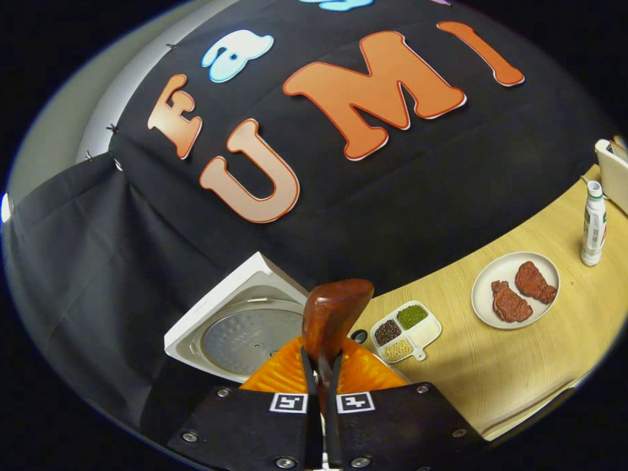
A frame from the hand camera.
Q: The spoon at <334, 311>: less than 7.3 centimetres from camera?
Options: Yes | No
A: No
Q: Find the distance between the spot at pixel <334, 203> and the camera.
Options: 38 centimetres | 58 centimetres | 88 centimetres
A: 58 centimetres
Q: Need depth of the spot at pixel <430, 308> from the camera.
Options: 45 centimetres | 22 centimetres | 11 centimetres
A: 45 centimetres
